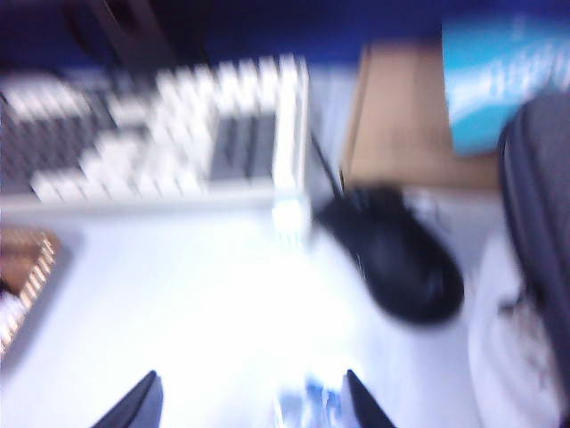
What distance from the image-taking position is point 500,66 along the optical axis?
307 mm

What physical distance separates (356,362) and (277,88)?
23.8 cm

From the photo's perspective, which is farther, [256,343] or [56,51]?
[56,51]

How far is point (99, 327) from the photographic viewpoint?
12.38 inches

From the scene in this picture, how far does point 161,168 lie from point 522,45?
0.306 meters

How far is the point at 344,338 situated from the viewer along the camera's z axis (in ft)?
0.906

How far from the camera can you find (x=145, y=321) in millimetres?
311

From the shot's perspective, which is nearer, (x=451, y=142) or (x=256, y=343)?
(x=256, y=343)

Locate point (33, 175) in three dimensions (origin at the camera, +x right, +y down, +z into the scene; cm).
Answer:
(-23.5, -3.4, 37.3)

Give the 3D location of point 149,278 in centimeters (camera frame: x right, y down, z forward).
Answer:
(-11.6, 5.4, 33.3)

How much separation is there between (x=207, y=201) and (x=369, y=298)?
15.2 cm

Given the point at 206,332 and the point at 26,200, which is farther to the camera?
the point at 26,200

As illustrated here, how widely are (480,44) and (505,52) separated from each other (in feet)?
0.091

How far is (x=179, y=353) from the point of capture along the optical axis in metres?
0.291

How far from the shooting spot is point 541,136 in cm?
20.3

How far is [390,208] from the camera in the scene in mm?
287

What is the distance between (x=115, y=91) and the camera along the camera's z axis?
402 millimetres
